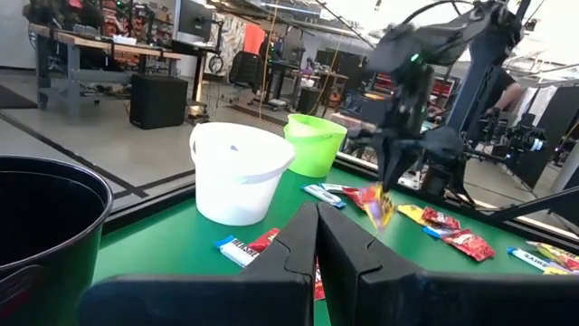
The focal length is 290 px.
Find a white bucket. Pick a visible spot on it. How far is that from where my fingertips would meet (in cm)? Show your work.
Where the fingertips would meet: pixel (318, 217), depth: about 11.0 cm
White bucket: pixel (240, 185), depth: about 38.8 cm
Ahead = object depth - fingertip depth = 38.8 - 11.0 = 27.8 cm
Right of the fingertips: about -7.8 cm
Down from the fingertips: about 0.7 cm
Total distance = sqrt(ahead^2 + right^2 + down^2) = sqrt(27.8^2 + (-7.8)^2 + 0.7^2) = 28.9 cm
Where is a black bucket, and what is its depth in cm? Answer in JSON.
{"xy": [55, 195], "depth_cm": 24.4}
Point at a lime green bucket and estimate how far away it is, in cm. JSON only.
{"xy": [317, 135], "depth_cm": 63.5}
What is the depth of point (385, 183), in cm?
44.5
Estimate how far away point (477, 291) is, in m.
0.036
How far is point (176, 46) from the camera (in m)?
3.932
